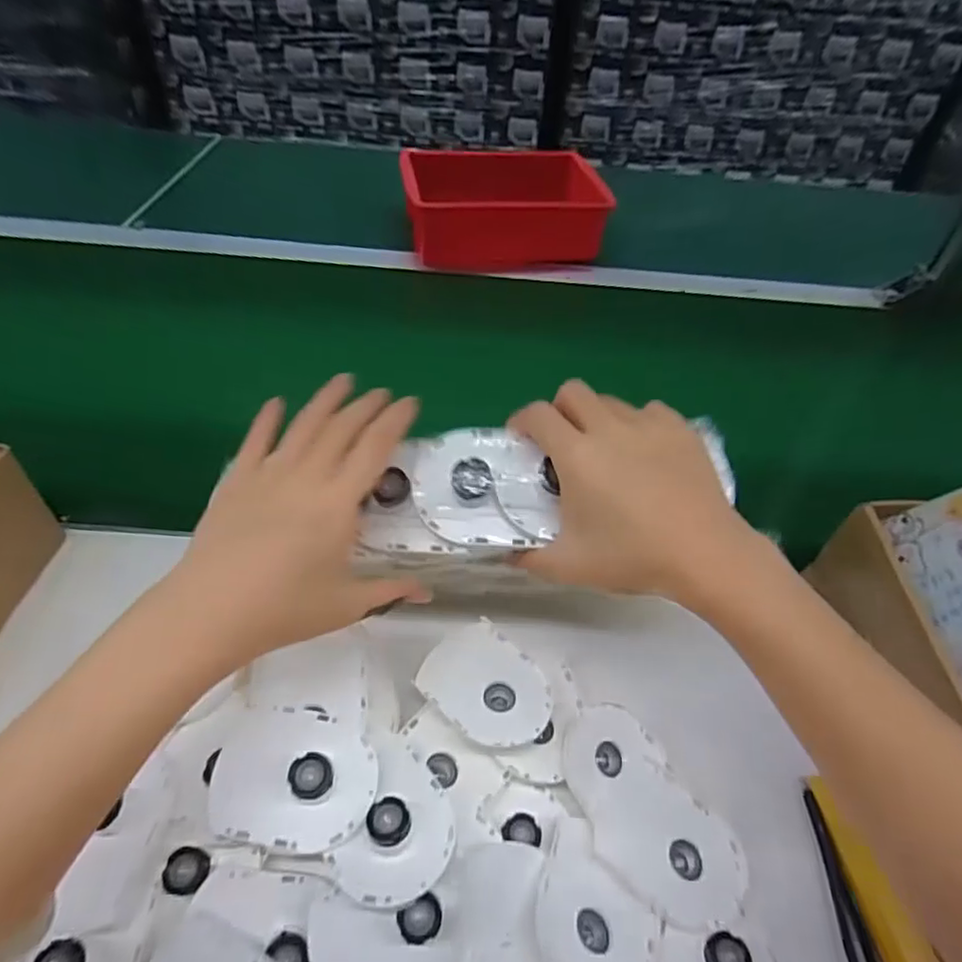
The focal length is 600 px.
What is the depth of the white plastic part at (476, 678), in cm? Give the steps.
Opposite edges: (437, 644), (540, 736)
Actual size ≈ 7.9 cm
Apparent size = √((540 - 437)² + (736 - 644)²) = 138 px
Distance from the camera = focal length · actual size / apparent size = 600 · 7.9 / 138 = 34.3 cm
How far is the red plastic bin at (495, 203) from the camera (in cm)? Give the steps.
Opposite edges: (405, 203), (615, 206)
Actual size ≈ 26.4 cm
Apparent size = √((615 - 405)² + (206 - 203)²) = 210 px
Distance from the camera = focal length · actual size / apparent size = 600 · 26.4 / 210 = 75.4 cm
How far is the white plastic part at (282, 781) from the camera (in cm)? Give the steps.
Opposite edges: (210, 780), (378, 779)
Actual size ≈ 8.0 cm
Apparent size = √((378 - 210)² + (780 - 779)²) = 168 px
Distance from the camera = focal length · actual size / apparent size = 600 · 8.0 / 168 = 28.6 cm
